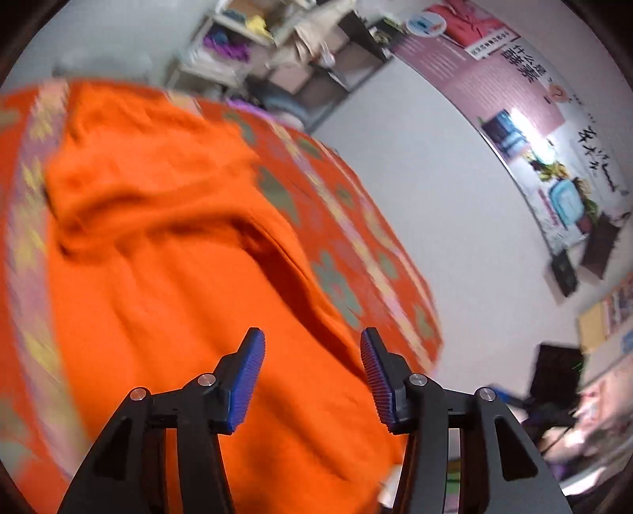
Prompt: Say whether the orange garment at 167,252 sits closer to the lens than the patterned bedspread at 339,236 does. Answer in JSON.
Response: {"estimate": true}

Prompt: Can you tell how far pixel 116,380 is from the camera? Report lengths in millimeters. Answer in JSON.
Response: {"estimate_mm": 108}

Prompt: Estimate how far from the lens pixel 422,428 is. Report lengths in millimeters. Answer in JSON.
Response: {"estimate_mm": 53}

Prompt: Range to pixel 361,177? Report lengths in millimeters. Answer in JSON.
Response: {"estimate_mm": 1240}

